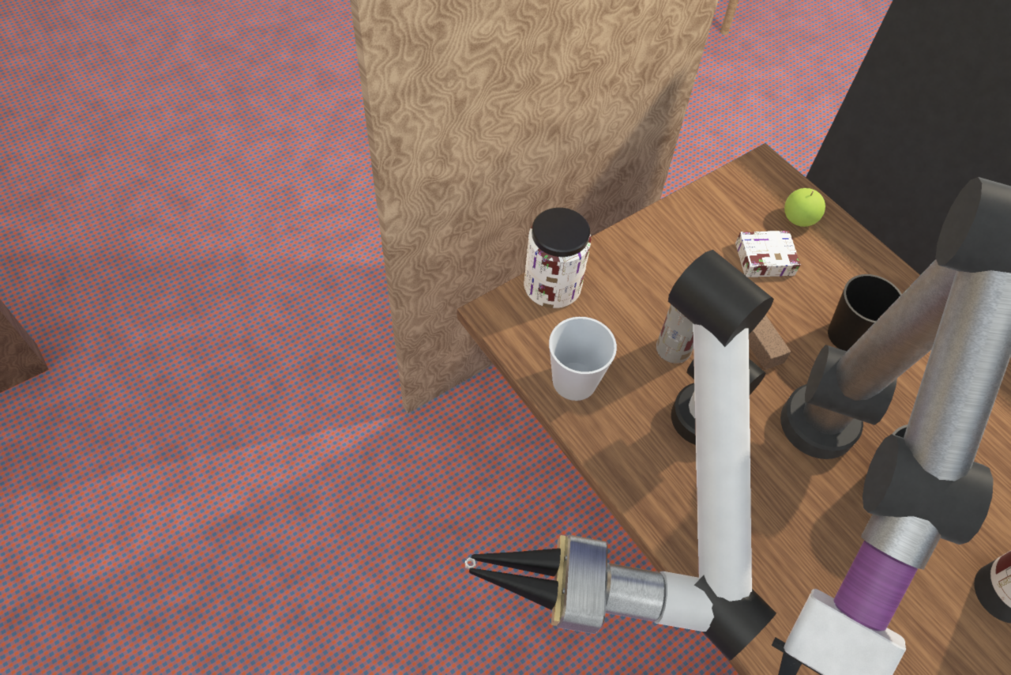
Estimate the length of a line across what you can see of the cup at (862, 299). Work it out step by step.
True span ≈ 11.3 cm
Edges: (828, 336), (883, 278)
Span in pixels = √((883 − 828)² + (336 − 278)²) = 80 px
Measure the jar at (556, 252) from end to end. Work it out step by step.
True span ≈ 15.3 cm
Edges: (548, 307), (564, 208)
Span in pixels = √((564 − 548)² + (307 − 208)²) = 100 px
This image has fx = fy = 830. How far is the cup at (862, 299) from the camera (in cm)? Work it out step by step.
Distance = focal length × true span / span in pixels = 830 × 11.3 / 80 = 117.2 cm
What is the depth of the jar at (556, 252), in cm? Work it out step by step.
Distance = focal length × true span / span in pixels = 830 × 15.3 / 100 = 127.0 cm
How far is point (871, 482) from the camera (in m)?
0.826
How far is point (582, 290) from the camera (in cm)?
128.9
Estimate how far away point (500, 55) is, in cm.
121.0
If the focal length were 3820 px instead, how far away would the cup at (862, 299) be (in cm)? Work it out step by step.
Distance = focal length × true span / span in pixels = 3820 × 11.3 / 80 = 539.6 cm
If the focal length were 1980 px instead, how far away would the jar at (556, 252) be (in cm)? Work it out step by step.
Distance = focal length × true span / span in pixels = 1980 × 15.3 / 100 = 302.9 cm
